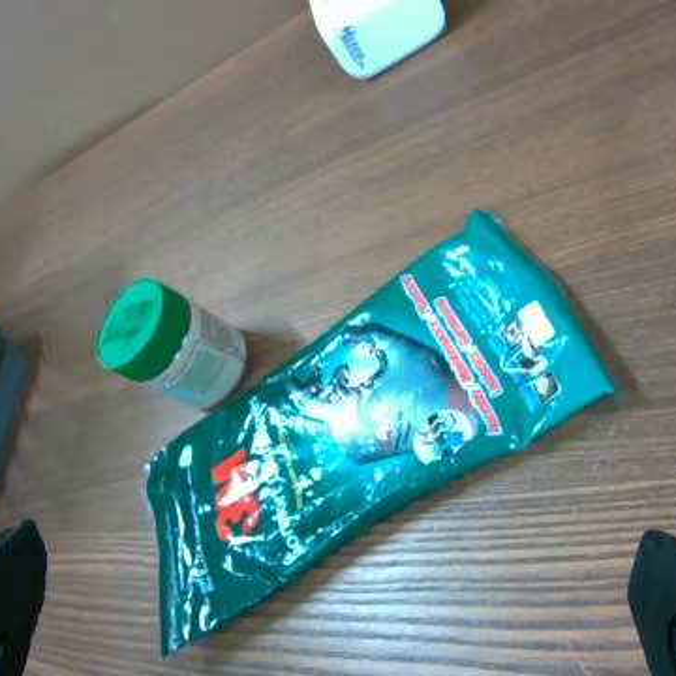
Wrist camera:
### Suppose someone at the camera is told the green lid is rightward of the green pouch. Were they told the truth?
No.

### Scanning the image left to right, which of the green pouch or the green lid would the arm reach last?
The green pouch.

